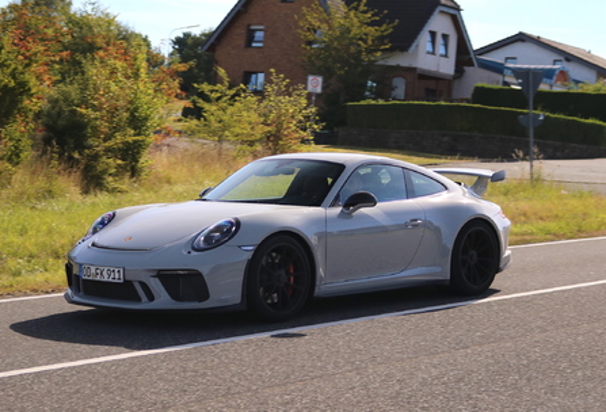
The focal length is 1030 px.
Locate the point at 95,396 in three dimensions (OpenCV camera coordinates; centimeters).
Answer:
(-112, 103, 558)

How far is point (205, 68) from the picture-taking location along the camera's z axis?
7489 centimetres

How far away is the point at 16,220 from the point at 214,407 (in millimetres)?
8150

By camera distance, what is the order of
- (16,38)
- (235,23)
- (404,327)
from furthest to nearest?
(235,23) > (16,38) > (404,327)

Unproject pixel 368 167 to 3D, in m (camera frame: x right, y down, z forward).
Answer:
(0.57, -0.34, 9.01)

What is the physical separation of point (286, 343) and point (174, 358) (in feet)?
3.05

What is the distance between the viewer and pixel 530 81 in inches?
844

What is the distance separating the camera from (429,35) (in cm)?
5354

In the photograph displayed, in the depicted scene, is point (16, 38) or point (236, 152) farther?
point (236, 152)

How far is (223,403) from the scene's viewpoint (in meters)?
5.50

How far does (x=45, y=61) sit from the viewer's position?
71.3 feet

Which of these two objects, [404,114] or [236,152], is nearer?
[236,152]

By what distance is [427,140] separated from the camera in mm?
43268

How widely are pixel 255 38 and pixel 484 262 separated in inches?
1849

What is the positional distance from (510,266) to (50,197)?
26.6 feet

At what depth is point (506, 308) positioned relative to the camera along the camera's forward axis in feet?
29.2

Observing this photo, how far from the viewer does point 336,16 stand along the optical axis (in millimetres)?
49218

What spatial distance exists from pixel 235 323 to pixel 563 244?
803cm

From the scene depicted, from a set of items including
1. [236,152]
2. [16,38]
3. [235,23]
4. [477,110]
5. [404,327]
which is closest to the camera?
[404,327]

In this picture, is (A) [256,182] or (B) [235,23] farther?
(B) [235,23]

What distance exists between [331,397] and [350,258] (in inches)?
110

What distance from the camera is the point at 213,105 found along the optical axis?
25.4 metres

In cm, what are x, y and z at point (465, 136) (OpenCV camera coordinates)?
(668, -287, 4266)
